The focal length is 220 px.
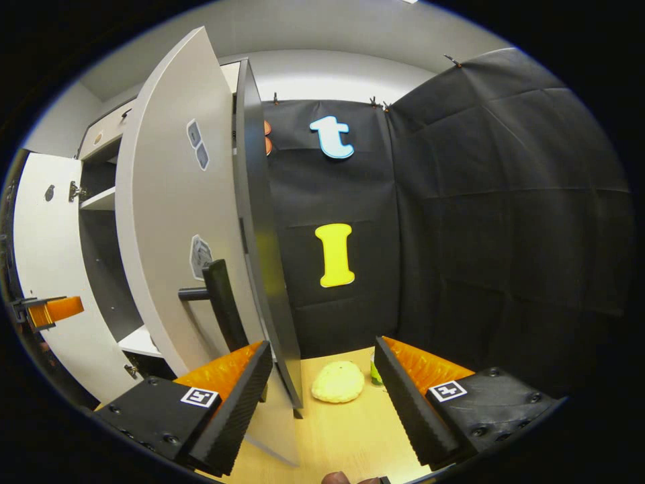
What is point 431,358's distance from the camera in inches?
3.62

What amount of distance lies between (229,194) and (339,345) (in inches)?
41.07

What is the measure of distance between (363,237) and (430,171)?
475 millimetres

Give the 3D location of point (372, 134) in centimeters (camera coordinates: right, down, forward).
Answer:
(27.4, -66.5, 101.2)

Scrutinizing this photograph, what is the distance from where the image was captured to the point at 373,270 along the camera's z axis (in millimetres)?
1047

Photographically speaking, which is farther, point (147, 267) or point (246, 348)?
point (246, 348)

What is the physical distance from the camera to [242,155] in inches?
12.45

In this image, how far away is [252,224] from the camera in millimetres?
329

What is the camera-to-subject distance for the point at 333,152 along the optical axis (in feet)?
3.141

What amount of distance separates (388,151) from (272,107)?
26.66 inches

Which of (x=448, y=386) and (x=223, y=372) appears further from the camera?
(x=223, y=372)

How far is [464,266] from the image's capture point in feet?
2.252

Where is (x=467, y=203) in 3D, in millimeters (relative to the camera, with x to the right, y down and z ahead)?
(524, -162, 641)

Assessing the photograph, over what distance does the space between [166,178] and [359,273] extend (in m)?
0.989

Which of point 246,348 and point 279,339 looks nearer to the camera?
point 246,348

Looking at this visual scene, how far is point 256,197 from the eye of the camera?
1.268 feet

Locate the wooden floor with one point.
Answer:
(350, 437)

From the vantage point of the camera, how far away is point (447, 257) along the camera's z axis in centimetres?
77.4
